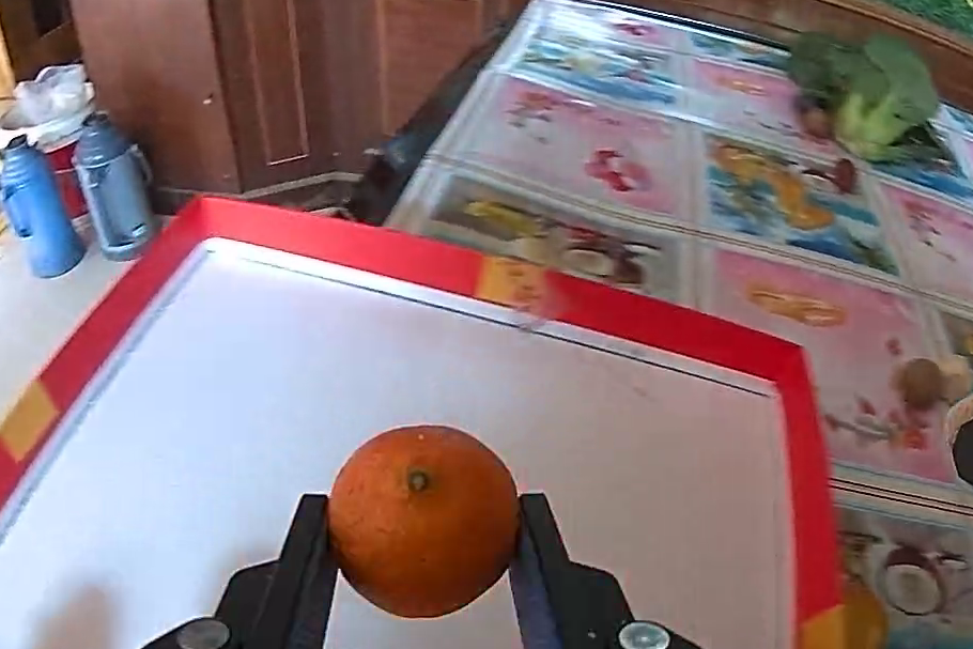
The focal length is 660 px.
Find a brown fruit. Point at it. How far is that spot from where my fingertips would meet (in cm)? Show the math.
Where the fingertips would meet: pixel (417, 521), depth ≈ 13.1 cm
Brown fruit: pixel (422, 506), depth ≈ 9.9 cm
Ahead = object depth − fingertip depth = 9.9 − 13.1 = -3.2 cm
Right of the fingertips ≈ 0.1 cm
Down from the fingertips ≈ -1.1 cm
Total distance = √(ahead² + right² + down²) = √((-3.2)² + 0.1² + (-1.1)²) = 3.4 cm
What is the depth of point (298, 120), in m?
1.490
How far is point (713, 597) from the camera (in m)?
0.185
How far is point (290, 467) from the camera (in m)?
0.211
